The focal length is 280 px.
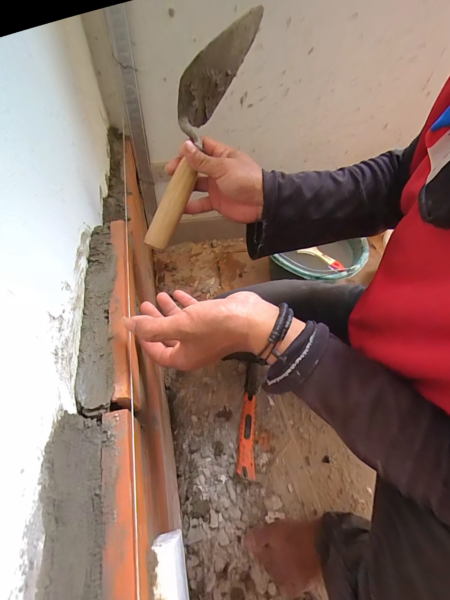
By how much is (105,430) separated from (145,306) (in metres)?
0.127

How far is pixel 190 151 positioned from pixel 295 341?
0.803 feet

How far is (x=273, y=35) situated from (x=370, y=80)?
28.5 cm

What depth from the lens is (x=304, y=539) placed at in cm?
43.7

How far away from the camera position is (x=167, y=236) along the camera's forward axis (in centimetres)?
35.3

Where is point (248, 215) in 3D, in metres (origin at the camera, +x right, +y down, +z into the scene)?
(0.030, -0.108, 0.353)

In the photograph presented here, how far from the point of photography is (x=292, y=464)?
57.3cm

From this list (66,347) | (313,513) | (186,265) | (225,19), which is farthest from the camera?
(186,265)

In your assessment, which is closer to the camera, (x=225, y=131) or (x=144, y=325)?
(x=144, y=325)

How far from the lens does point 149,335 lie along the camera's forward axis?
0.761ft

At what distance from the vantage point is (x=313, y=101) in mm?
639

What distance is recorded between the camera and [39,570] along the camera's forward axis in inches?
5.74

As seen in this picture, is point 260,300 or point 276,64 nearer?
point 260,300

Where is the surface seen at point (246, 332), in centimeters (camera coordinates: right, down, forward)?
(1.9, 2.8, 23.9)

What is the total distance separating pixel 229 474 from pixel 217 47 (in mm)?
670

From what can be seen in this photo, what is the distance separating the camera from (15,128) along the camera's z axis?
13.00 inches

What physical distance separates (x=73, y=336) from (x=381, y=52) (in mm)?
825

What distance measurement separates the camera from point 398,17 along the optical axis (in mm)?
566

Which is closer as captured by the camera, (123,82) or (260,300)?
(260,300)

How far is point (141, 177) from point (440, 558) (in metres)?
0.723

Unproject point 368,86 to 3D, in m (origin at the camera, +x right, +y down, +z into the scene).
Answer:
(0.337, -0.501, 0.650)

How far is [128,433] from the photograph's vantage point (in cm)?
21.4

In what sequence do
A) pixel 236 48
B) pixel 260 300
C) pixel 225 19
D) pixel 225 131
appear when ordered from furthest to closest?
pixel 225 131
pixel 225 19
pixel 236 48
pixel 260 300
